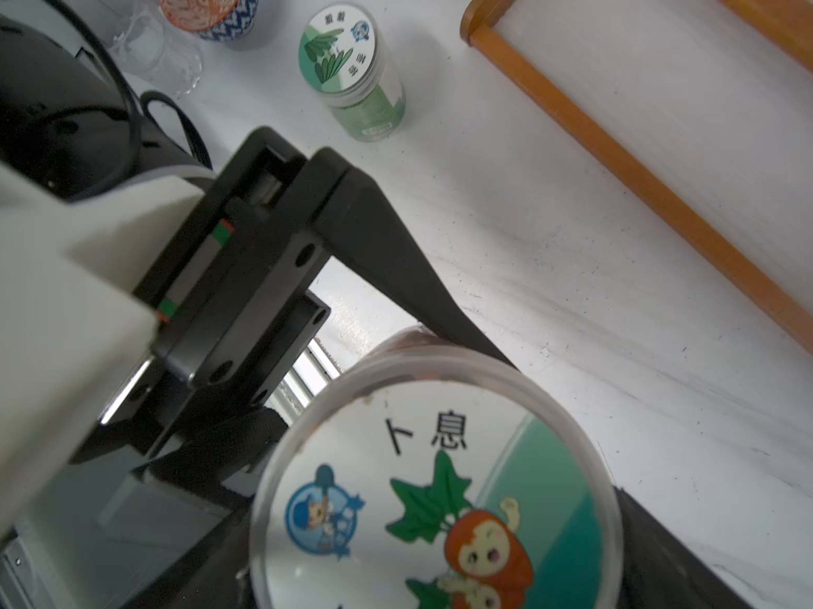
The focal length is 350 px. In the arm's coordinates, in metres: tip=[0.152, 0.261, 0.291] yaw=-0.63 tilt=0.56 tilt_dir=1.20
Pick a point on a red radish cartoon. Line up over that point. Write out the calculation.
Red radish cartoon: at (442, 502)
Spot straight below the gripper: (442, 510)
Gap right in the picture ≈ 0.004 m
Gap up in the picture ≈ 0.013 m
Picture right, in the arm's axes = (cos(yaw), sin(yaw)) = (cos(-0.63), sin(-0.63)) = (0.808, -0.589)
Picture up, in the arm's axes = (-sin(yaw), cos(yaw)) = (0.589, 0.808)
Move = gap right * picture right + gap up * picture up = 0.004 * (0.808, -0.589) + 0.013 * (0.589, 0.808) = (0.011, 0.008) m
Target = tip + move = (0.152, 0.261) + (0.011, 0.008) = (0.163, 0.269) m
Length of the move = sqrt(0.011^2 + 0.008^2) = 0.014 m
Already lined up (within 0.02 m)? 0.014 < 0.02, so yes
